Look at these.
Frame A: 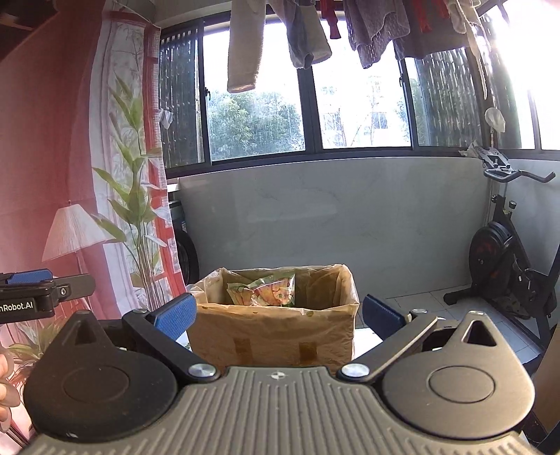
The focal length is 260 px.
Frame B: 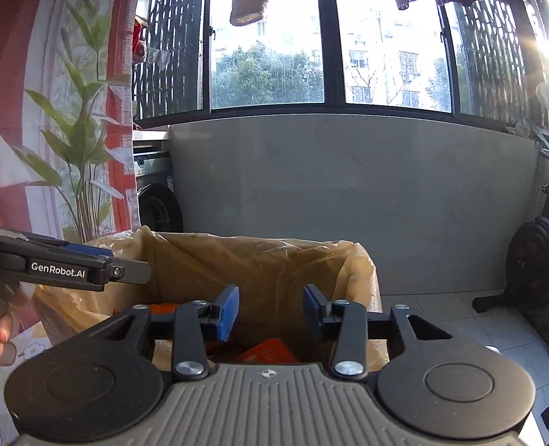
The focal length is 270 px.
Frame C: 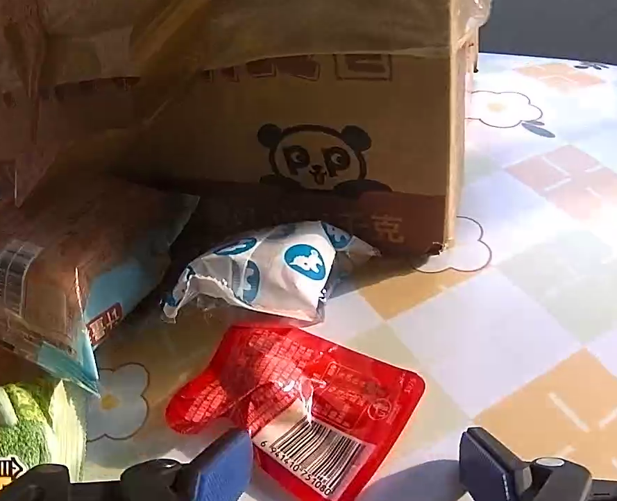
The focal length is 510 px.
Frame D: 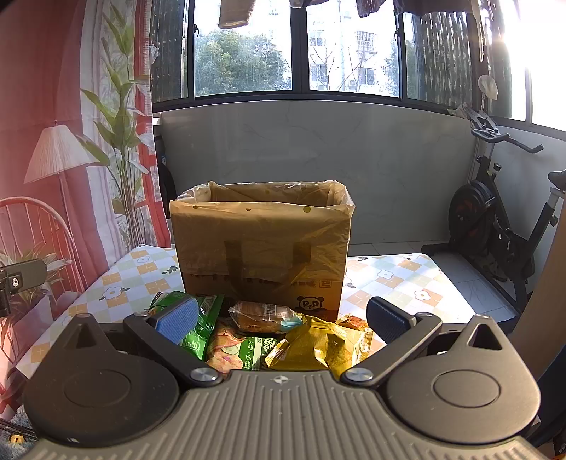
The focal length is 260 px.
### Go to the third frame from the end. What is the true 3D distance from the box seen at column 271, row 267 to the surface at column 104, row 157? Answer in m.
around 0.63 metres

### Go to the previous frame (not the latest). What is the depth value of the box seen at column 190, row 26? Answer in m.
around 0.17 metres

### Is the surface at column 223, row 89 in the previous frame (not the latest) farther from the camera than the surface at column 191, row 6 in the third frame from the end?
no

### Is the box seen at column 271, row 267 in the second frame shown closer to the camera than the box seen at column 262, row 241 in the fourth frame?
yes

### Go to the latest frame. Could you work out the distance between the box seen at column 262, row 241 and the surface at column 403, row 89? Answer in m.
around 1.75 metres

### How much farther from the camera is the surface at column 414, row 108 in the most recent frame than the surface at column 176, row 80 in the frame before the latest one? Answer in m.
1.34 metres

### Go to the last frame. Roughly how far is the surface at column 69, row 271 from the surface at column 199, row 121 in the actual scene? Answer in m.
around 1.25 metres

